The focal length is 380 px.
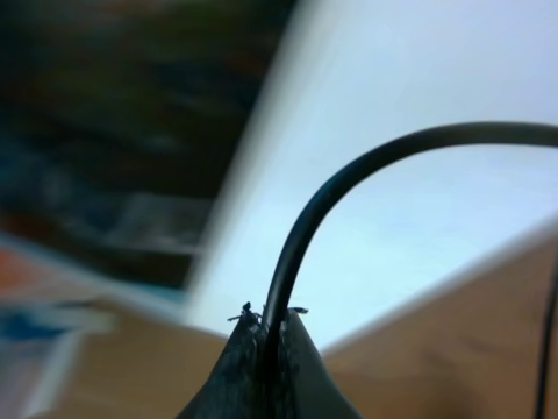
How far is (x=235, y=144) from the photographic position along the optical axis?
527mm

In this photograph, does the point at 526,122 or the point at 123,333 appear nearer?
the point at 526,122

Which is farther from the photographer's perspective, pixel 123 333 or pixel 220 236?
pixel 123 333

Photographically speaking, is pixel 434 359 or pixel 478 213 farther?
pixel 434 359

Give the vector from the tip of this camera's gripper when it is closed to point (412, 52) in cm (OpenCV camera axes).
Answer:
(12.3, -17.4, 24.6)

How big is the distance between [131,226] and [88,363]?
0.386 m

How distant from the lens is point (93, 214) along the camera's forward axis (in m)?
0.757

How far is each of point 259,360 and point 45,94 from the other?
613 mm

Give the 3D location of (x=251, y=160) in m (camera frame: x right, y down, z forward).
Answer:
(-0.037, -0.067, 0.507)

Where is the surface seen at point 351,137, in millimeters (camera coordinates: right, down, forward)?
(81, -81, 428)

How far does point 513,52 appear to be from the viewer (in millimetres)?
324

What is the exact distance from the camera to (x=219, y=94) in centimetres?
47.1

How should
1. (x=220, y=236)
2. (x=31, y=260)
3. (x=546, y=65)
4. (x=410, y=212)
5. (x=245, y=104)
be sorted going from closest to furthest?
(x=546, y=65)
(x=245, y=104)
(x=410, y=212)
(x=220, y=236)
(x=31, y=260)

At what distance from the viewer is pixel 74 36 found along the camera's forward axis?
45.1 centimetres

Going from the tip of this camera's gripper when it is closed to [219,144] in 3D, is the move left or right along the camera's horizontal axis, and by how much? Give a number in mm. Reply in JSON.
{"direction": "left", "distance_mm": 81}

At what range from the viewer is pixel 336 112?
40.6cm

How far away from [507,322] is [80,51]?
0.647 m

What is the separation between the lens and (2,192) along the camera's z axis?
0.795 metres

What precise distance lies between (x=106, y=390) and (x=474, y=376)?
0.776 meters

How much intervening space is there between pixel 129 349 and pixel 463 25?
941 millimetres

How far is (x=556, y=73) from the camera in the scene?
33.0 centimetres

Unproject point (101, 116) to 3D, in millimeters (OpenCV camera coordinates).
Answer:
(-262, -137, 543)

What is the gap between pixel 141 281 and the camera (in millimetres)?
937

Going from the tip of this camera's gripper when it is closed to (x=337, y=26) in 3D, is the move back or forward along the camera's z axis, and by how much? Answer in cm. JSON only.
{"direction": "forward", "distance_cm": 24.1}

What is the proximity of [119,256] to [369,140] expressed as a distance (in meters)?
0.676

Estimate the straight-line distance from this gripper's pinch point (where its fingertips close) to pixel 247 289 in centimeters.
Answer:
70.3

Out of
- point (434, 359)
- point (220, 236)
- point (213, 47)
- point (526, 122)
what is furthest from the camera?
point (220, 236)
